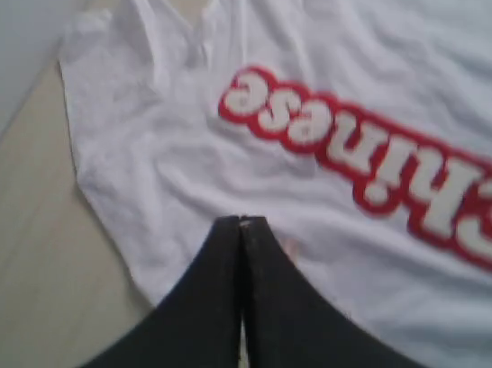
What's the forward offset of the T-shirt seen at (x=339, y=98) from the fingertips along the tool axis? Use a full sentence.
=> Measured along the approach axis, the fingertips are short of the T-shirt seen at (x=339, y=98) by 29.6 centimeters.
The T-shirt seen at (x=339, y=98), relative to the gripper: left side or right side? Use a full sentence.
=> The lateral correction needed for the T-shirt seen at (x=339, y=98) is to the right.
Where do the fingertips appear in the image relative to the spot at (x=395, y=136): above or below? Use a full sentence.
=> The fingertips appear below the spot at (x=395, y=136) in the image.
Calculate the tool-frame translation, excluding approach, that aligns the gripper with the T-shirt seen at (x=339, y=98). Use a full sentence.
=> The in-plane displacement from the gripper axis to the T-shirt seen at (x=339, y=98) amounts to 9.5 centimeters right and 4.3 centimeters down.
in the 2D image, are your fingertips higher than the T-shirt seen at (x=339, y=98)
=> No.
